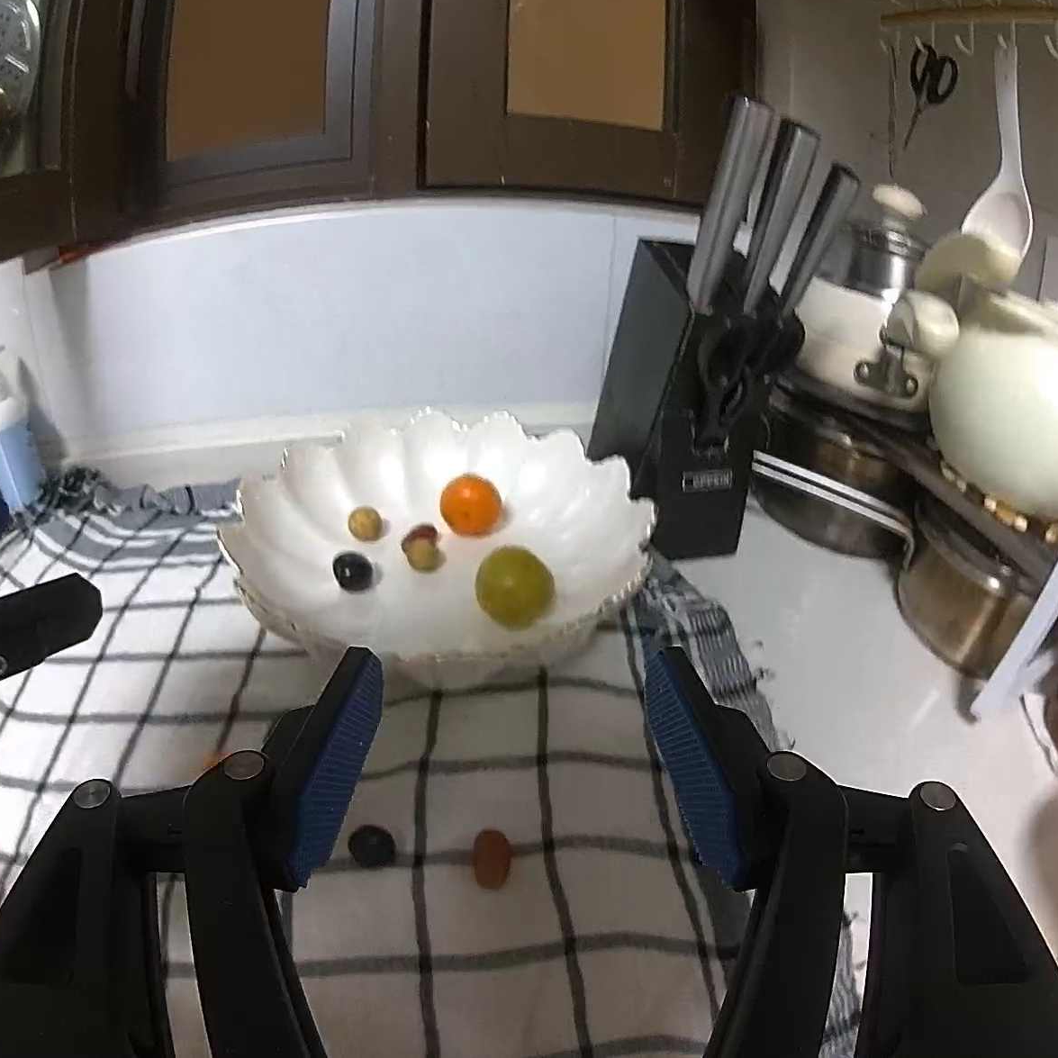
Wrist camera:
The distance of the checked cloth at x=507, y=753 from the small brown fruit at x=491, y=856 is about 2.6 inches.
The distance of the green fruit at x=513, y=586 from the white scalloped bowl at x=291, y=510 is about 7.4 inches.
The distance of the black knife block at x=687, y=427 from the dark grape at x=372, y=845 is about 12.8 inches.
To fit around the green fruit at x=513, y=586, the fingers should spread 2.0 inches.
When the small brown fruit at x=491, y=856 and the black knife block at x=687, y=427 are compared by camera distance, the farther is the black knife block.
